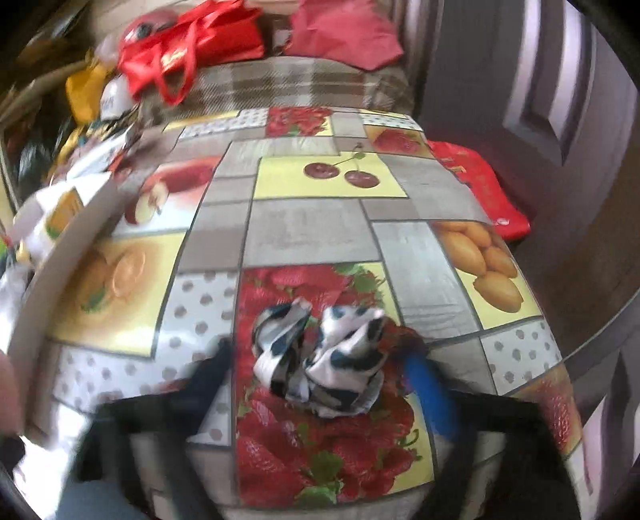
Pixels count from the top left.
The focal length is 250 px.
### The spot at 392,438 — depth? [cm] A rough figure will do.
10 cm

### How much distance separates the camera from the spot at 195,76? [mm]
377 mm

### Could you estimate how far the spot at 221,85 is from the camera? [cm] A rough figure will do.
44 cm

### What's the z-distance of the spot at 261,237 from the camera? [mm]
193 mm

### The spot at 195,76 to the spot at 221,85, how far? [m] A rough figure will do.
0.08 m

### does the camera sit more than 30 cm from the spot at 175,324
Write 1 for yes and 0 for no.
0

